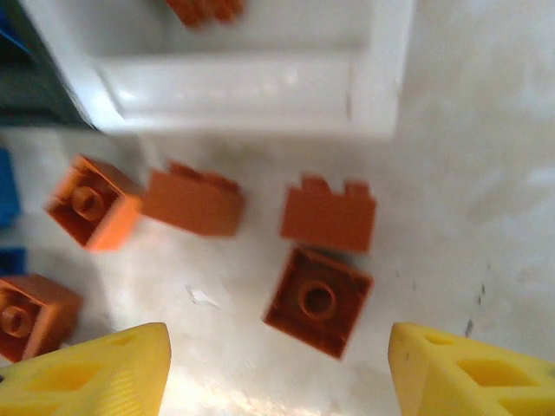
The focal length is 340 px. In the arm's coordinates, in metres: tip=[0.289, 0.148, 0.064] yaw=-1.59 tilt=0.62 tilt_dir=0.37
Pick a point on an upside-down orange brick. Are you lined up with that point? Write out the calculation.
Upside-down orange brick: at (318, 300)
Going straight down, the gripper lands at: (302, 318)
Error right in the image: about 0.006 m
Error up in the image: about 0.006 m
Image right, in the arm's axes = (cos(yaw), sin(yaw)) = (cos(-1.59), sin(-1.59)) = (-0.019, -1.000)
Image up, in the arm's axes = (-sin(yaw), cos(yaw)) = (1.000, -0.019)
Move = error right * image right + error up * image up = 0.006 * (-0.019, -1.000) + 0.006 * (1.000, -0.019) = (0.006, -0.006) m
Goal = tip + move = (0.289, 0.148) + (0.006, -0.006) = (0.295, 0.142) m
Length of the move = sqrt(0.006^2 + (-0.006)^2) = 0.008 m
Lined up (within 0.02 m)? 0.008 < 0.02, so yes
